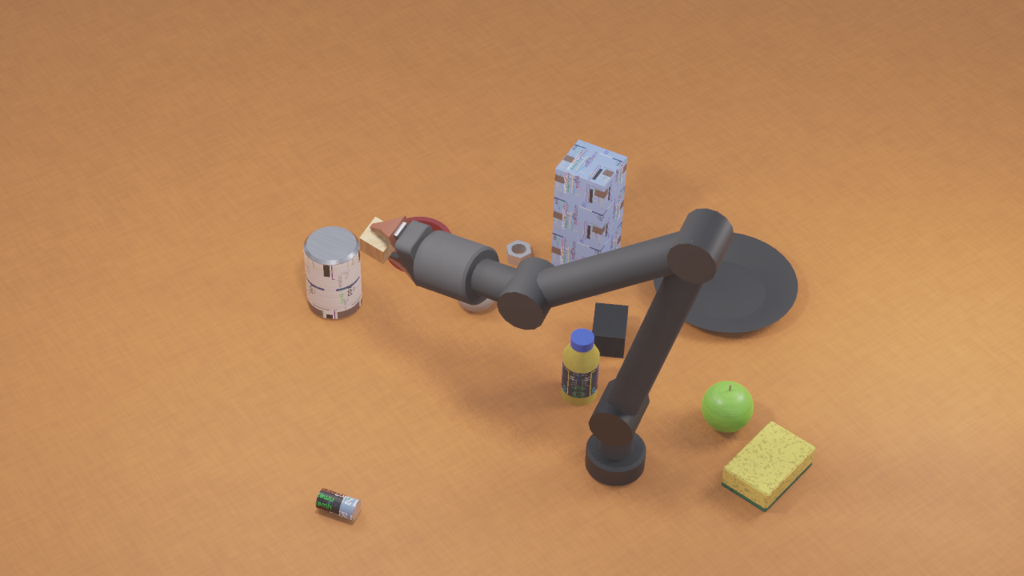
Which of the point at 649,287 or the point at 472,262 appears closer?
the point at 472,262

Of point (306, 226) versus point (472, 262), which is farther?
point (306, 226)

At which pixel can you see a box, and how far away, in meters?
(587, 203), 2.589 meters

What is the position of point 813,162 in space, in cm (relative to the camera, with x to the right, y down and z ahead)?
(44.5, -18.5, 290.3)

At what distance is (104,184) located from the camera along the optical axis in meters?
2.839

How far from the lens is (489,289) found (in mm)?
2256

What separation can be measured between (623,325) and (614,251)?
1.361ft

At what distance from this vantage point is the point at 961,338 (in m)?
2.652

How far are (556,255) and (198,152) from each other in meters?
0.585

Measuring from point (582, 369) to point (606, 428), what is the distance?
132 mm

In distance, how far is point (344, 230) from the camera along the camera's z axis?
2.619 m

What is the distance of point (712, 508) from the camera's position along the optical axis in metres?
2.434

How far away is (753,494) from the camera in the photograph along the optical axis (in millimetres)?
2425

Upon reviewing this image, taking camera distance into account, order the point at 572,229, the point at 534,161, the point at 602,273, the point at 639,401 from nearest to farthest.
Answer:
the point at 602,273 < the point at 639,401 < the point at 572,229 < the point at 534,161

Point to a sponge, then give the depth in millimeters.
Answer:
(768, 466), 2440 millimeters

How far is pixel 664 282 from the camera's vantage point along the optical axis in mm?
2216

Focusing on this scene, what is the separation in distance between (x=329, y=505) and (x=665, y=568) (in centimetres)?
41.6

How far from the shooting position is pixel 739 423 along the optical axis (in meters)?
2.491

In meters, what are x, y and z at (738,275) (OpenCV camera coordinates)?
(0.314, -0.017, 2.724)
